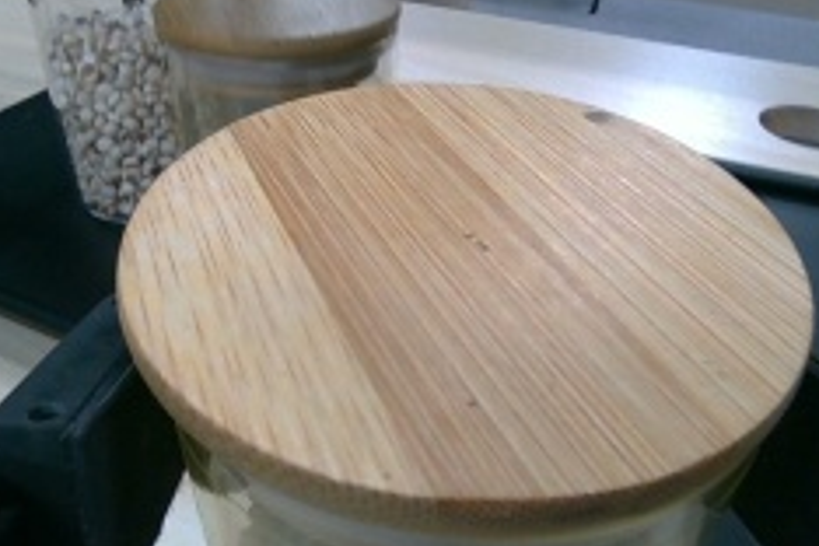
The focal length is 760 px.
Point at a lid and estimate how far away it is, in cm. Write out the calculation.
Location: (467, 299)
Opposite edges: (119, 293), (811, 321)
Size in pixels = sqrt((811 - 119)^2 + (321 - 293)^2) = 693 px
Real size ≈ 6.3 cm
Depth = focal length * real size / size in pixels = 760 * 6.3 / 693 = 6.9 cm
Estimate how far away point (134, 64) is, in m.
0.261
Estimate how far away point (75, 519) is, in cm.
6.8
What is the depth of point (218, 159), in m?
0.089
